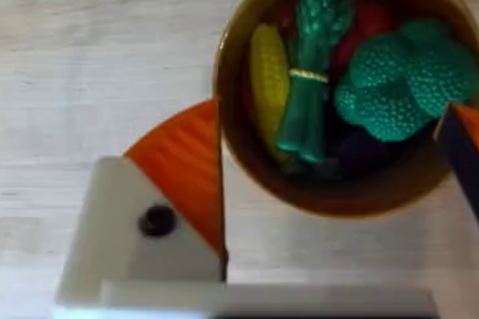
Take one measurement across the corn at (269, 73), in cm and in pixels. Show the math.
Real size ≈ 7.9 cm
Edges: (269, 25), (269, 151)
Apparent size = 151 - 25 = 126 px
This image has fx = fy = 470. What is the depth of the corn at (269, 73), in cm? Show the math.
Depth = focal length · real size / apparent size = 470 · 7.9 / 126 = 29.5 cm
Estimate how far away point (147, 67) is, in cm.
35.9
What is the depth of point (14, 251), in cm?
39.1
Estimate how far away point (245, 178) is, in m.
0.349
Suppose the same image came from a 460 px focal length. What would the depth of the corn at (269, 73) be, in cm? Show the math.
Depth = focal length · real size / apparent size = 460 · 7.9 / 126 = 28.8 cm
